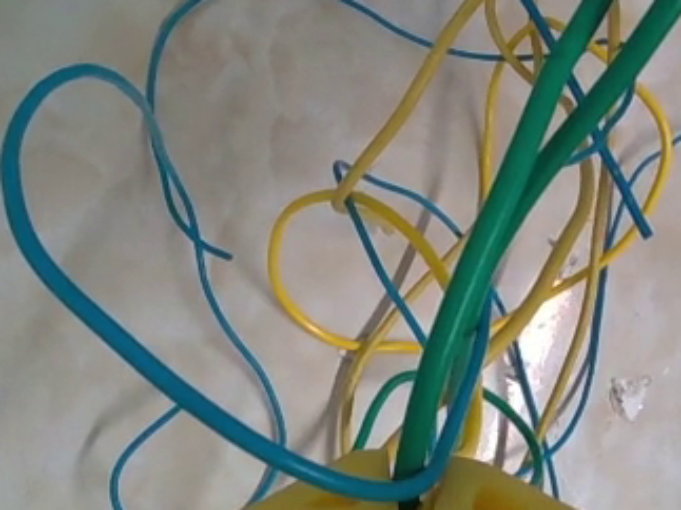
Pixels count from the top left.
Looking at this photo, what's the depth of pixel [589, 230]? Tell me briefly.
Roughly 27.5 cm from the viewpoint.

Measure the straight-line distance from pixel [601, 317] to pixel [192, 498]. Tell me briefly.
Around 14.0 cm.

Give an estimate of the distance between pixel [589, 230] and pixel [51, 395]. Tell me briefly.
Around 17.3 cm, point to point.

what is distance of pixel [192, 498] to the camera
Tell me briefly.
22.9 cm.

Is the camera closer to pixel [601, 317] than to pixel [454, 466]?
no

